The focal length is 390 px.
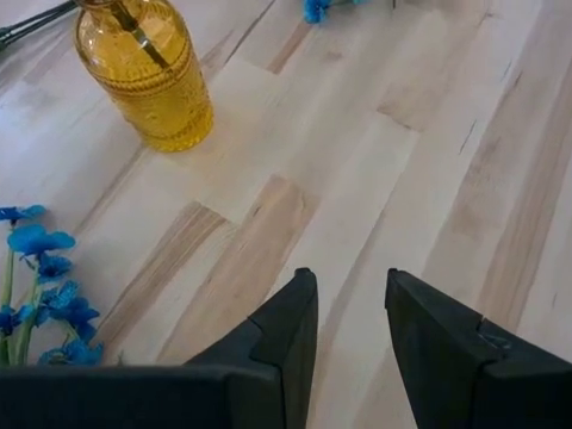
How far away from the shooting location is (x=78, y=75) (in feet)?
1.089

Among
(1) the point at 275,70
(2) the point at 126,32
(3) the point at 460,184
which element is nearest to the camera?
(2) the point at 126,32

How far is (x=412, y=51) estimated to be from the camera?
336 mm

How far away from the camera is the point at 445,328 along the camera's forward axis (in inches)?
2.66

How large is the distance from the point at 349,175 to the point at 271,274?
98 millimetres

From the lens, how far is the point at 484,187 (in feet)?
0.964

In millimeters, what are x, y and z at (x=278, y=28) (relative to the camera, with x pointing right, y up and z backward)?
(-6, 166, -346)

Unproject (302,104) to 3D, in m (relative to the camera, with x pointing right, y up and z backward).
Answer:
(0.014, 0.091, -0.321)

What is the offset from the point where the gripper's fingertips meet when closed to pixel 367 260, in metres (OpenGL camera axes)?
(0.040, -0.014, -0.170)

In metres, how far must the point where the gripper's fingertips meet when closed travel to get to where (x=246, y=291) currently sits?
0.175

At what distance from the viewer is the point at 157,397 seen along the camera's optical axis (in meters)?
0.036

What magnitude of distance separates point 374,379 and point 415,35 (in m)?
0.294

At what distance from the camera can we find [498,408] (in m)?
0.051

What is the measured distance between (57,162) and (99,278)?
9.9 cm

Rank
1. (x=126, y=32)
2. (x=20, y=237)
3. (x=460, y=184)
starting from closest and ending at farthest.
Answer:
1. (x=126, y=32)
2. (x=20, y=237)
3. (x=460, y=184)

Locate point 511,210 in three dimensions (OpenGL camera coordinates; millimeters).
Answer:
(177, 3, -288)

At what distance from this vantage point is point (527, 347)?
0.196 feet

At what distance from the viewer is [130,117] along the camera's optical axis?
0.270 m

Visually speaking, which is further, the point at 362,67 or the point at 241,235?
the point at 362,67

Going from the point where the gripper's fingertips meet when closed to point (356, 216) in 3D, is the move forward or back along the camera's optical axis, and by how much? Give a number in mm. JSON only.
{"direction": "forward", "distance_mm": 181}

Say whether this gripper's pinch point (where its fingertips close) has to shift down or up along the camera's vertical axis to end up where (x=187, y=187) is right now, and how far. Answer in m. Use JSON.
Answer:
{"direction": "up", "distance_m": 0.040}

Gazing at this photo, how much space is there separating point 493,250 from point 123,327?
270mm

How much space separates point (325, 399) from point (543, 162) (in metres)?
0.254

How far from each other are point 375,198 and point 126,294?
0.630 ft

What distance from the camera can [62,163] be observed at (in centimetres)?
30.7

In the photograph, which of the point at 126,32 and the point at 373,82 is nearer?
the point at 126,32

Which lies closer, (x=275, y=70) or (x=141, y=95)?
(x=141, y=95)
